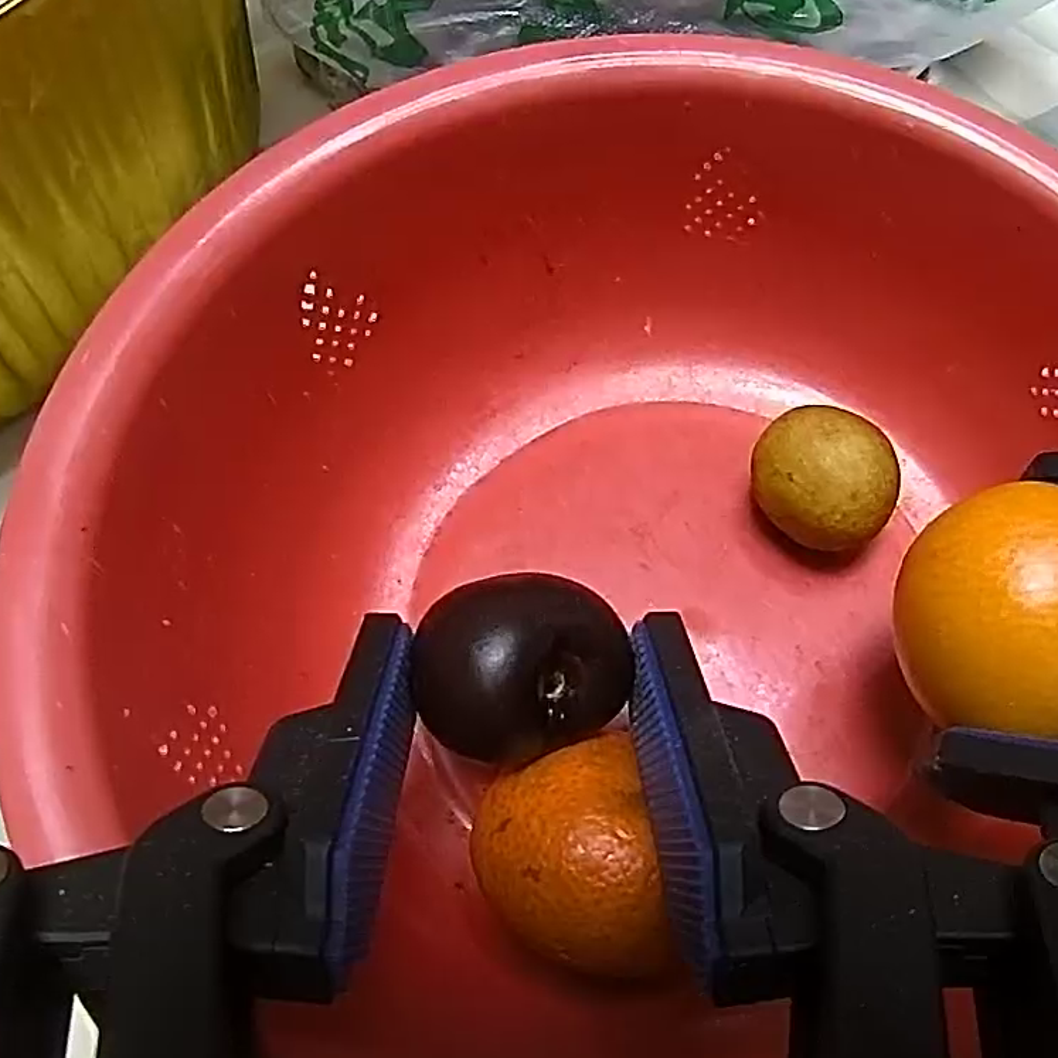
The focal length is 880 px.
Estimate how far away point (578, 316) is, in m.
0.180
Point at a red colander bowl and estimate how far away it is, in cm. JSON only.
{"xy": [502, 315], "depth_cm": 17.6}
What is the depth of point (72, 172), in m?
0.159
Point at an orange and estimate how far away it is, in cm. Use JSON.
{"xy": [1021, 596], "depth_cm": 9.7}
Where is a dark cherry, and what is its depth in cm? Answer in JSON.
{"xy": [517, 660], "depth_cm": 10.9}
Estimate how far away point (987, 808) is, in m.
0.094
